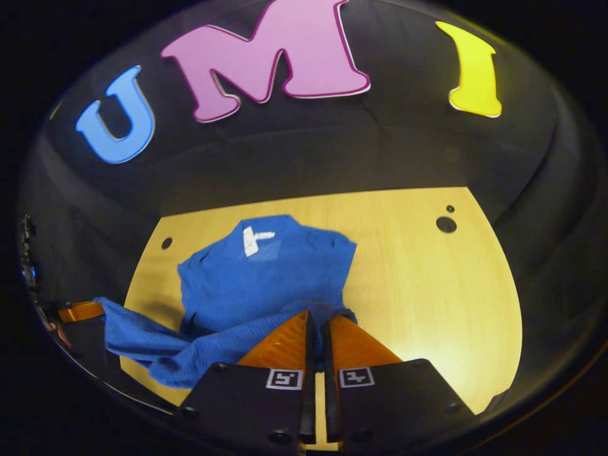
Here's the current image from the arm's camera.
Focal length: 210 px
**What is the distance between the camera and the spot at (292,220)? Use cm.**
51.3

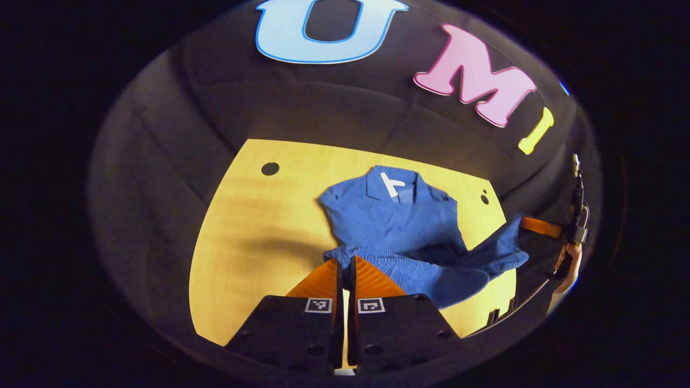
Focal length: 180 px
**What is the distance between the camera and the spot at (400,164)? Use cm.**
57.8

